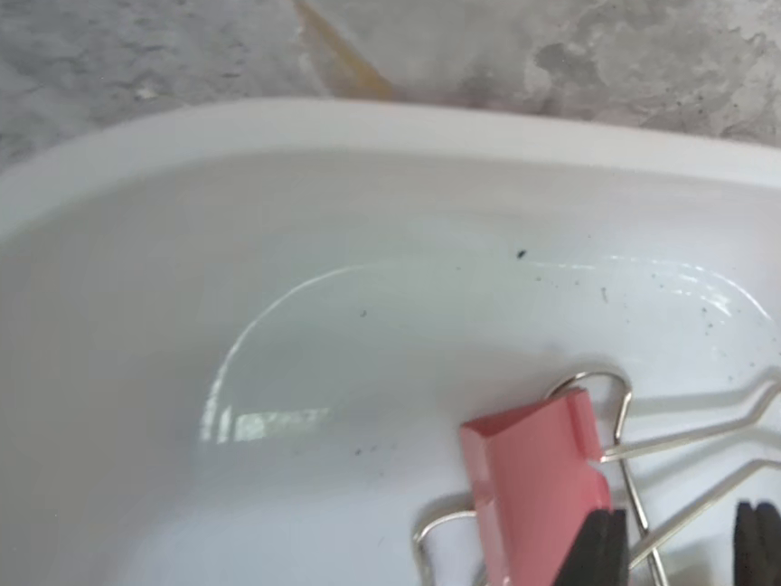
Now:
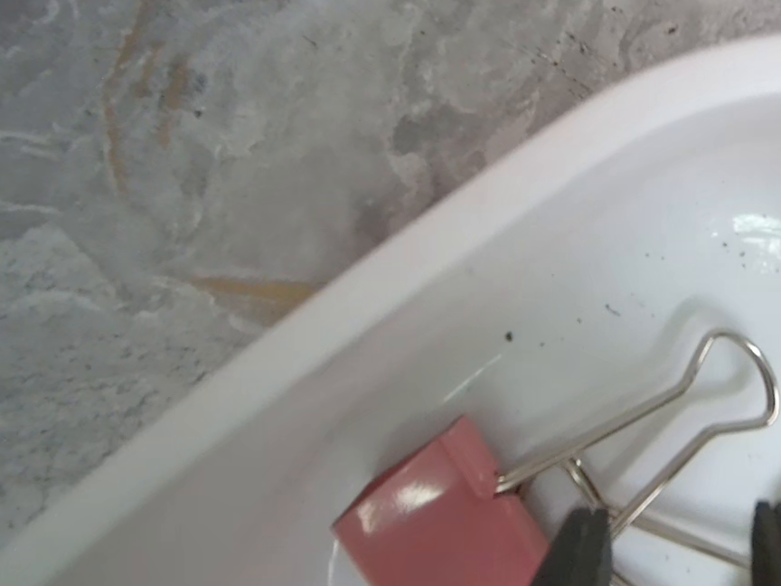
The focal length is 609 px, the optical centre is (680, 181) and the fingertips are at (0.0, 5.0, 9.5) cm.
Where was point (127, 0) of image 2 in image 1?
out of view
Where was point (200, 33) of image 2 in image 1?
out of view
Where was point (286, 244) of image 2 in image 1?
[400, 45]
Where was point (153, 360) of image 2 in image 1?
[199, 26]
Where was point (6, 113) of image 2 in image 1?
out of view
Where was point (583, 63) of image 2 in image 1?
[695, 120]
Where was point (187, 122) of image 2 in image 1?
out of view
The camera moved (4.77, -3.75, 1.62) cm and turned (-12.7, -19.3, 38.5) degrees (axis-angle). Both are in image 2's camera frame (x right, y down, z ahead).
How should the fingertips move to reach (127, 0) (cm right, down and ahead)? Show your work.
Same point in image 1: out of view, so can't triangulate
Depth ~ 11.8 cm
Right of the camera ~ -10.7 cm
Down from the camera ~ -3.3 cm
Offset = (right, down, depth) - fingertips = (-10.7, -3.3, 11.8) - (0.0, 5.0, 9.5) = (-10.7, -8.3, 2.3) cm
If I closed now, would that point be between the fingertips? no
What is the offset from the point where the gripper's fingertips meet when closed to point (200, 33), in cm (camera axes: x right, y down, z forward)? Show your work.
Same point in image 1: out of view, so can't triangulate
Depth ~ 11.9 cm
Right of the camera ~ -9.4 cm
Down from the camera ~ -2.7 cm
Offset = (right, down, depth) - fingertips = (-9.4, -2.7, 11.9) - (0.0, 5.0, 9.5) = (-9.4, -7.7, 2.4) cm
If I closed now, would that point be between the fingertips? no
